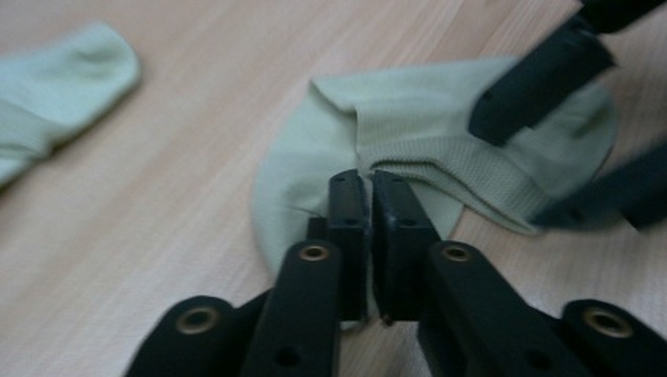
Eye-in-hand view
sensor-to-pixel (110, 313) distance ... 11 cm
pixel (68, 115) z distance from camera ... 15 cm
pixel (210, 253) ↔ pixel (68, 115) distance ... 9 cm
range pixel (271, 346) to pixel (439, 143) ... 8 cm
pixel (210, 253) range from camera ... 12 cm
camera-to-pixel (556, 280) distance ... 11 cm
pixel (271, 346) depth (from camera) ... 5 cm
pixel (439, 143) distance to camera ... 11 cm
